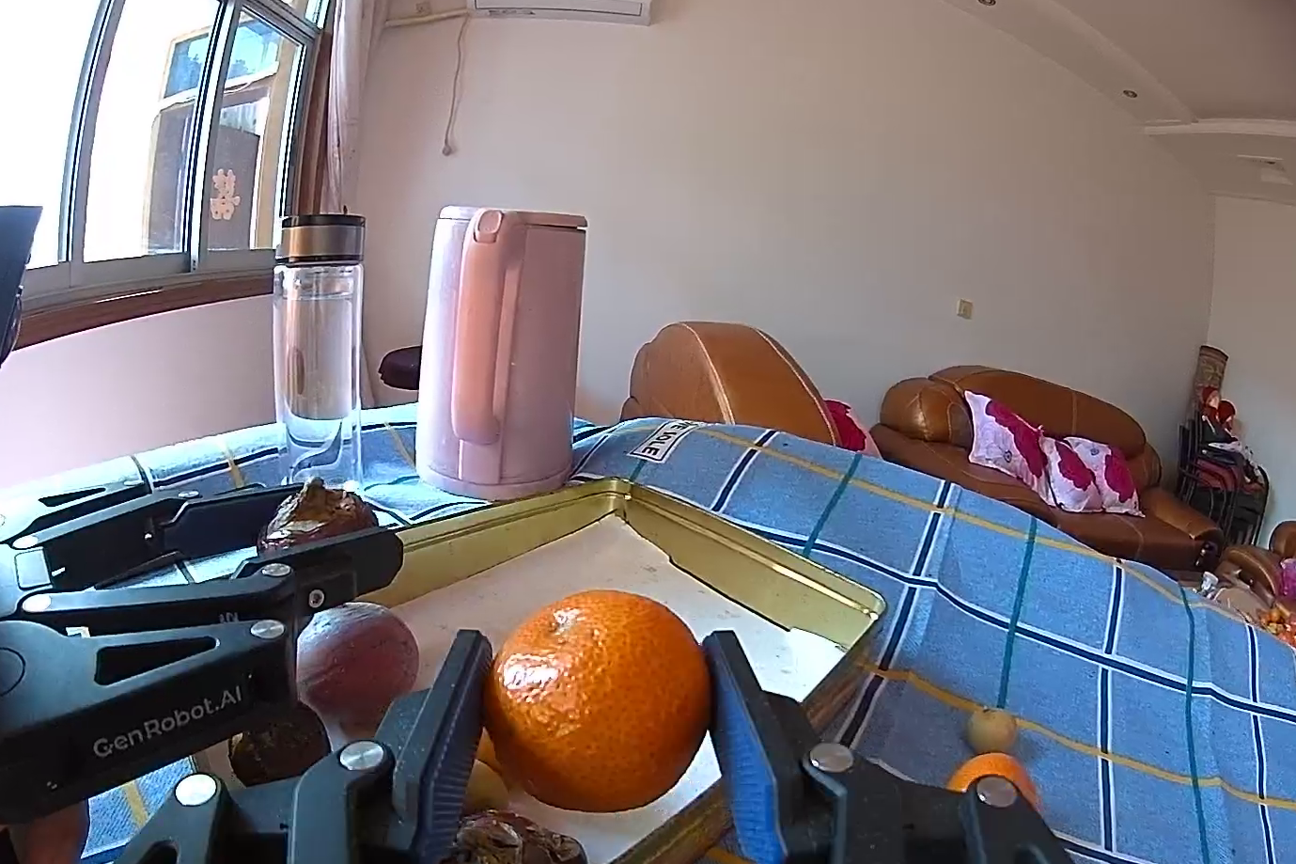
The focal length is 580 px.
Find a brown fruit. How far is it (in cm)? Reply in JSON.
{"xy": [357, 652], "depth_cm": 19.5}
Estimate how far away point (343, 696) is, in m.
0.191
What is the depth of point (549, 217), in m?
0.387
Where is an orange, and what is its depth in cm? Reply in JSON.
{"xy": [597, 691], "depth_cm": 9.4}
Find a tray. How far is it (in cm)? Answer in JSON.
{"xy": [727, 580], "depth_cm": 33.1}
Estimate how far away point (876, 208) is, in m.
2.191
